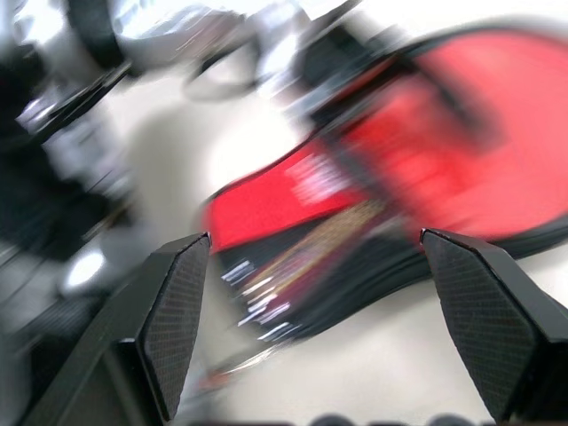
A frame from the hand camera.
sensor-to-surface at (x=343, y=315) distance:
8 inches.
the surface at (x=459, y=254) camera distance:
3 inches.
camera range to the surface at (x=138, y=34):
9 inches.
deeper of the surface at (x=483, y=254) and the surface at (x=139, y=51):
The surface at (x=139, y=51).
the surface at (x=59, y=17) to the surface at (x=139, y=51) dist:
2 inches.
